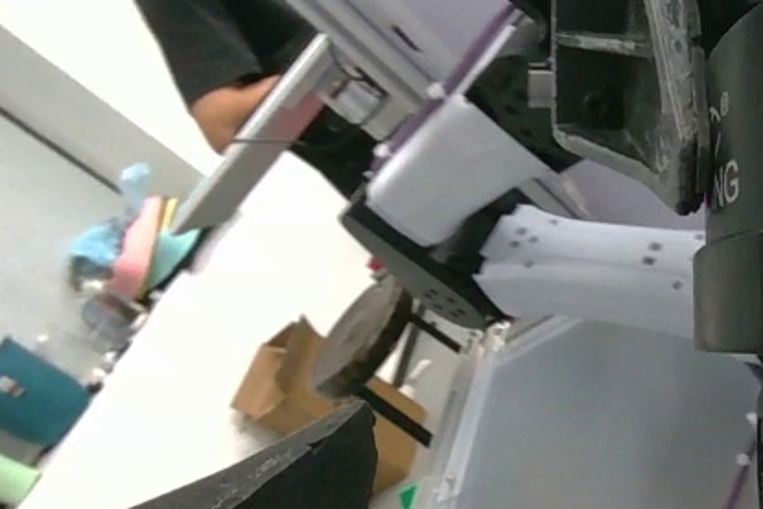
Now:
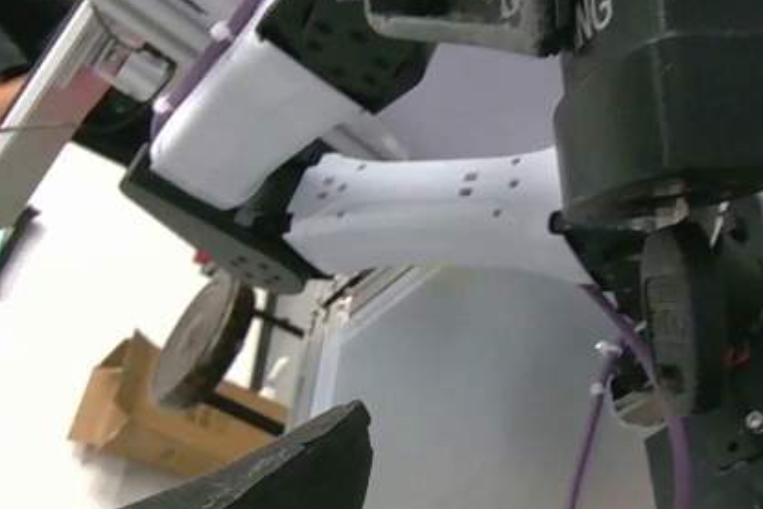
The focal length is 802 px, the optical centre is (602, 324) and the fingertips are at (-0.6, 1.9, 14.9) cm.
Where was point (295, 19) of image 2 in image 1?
[496, 85]
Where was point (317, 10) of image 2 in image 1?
[517, 79]
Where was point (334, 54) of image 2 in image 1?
[527, 117]
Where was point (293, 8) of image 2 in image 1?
[496, 76]
